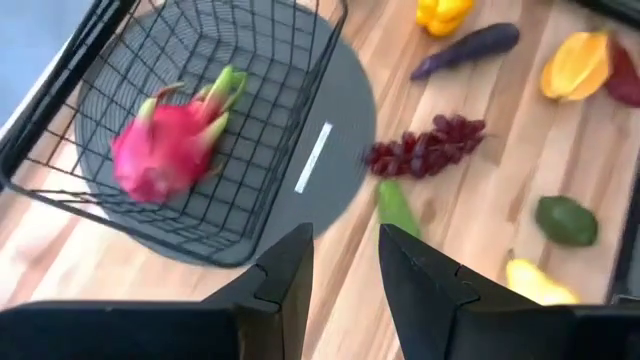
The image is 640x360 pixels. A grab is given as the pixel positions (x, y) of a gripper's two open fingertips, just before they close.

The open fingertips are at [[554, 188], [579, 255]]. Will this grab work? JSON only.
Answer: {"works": true}

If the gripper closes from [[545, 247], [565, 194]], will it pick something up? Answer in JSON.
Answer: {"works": true}

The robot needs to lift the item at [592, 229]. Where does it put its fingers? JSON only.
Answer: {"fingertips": [[549, 254], [573, 195]]}

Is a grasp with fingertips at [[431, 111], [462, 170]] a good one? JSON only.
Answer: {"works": true}

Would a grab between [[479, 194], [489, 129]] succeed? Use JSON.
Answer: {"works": false, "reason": "misses"}

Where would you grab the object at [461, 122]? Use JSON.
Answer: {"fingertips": [[415, 130], [440, 182]]}

